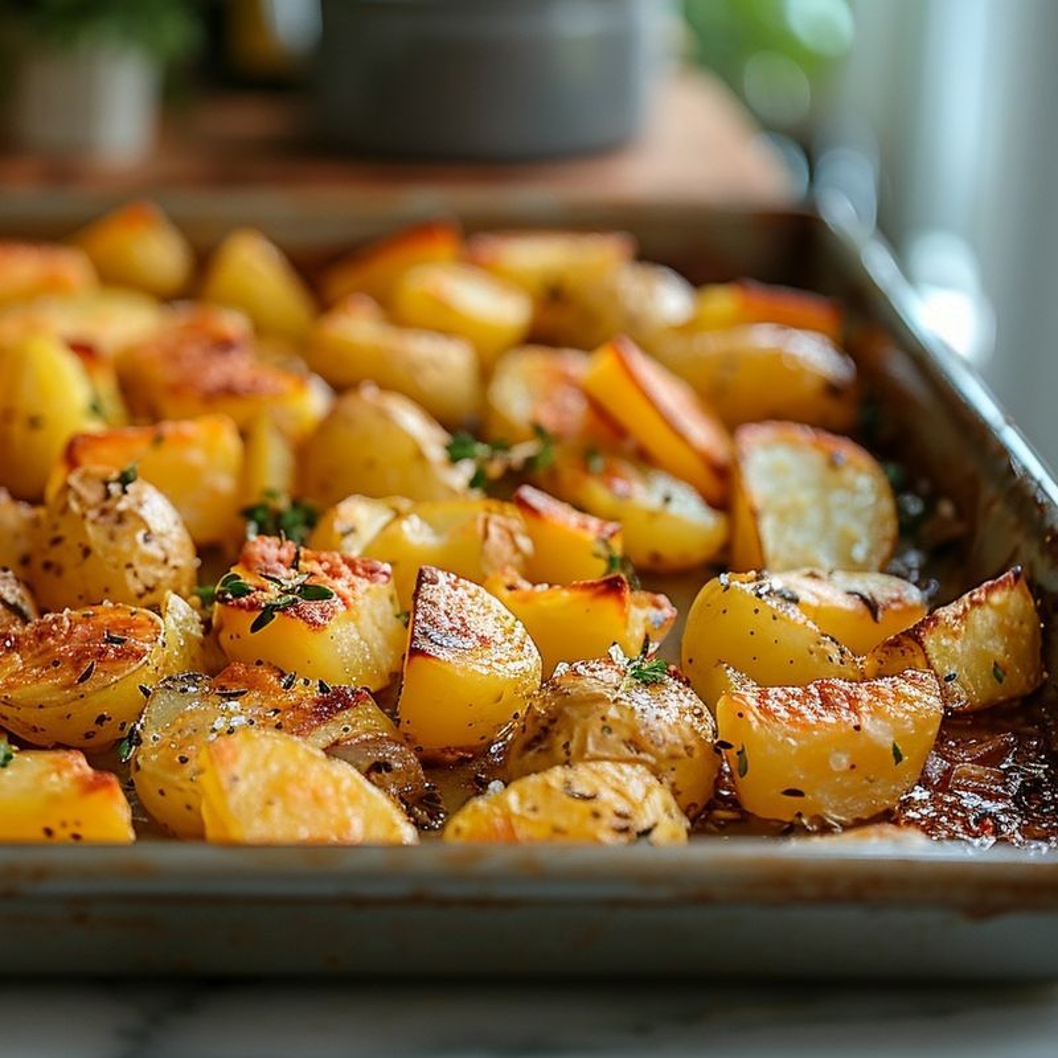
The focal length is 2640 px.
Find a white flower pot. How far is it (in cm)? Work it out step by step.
Location: (87, 102)
Edge pixels: (13, 101), (159, 105)
Size in pixels = √((159 − 13)² + (105 − 101)²) = 146 px
Actual size ≈ 9.0 cm
Distance = focal length × actual size / size in pixels = 2640 × 9.0 / 146 = 162.7 cm
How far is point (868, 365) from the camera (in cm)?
121.4
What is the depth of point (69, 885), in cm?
82.4
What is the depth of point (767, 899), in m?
0.824
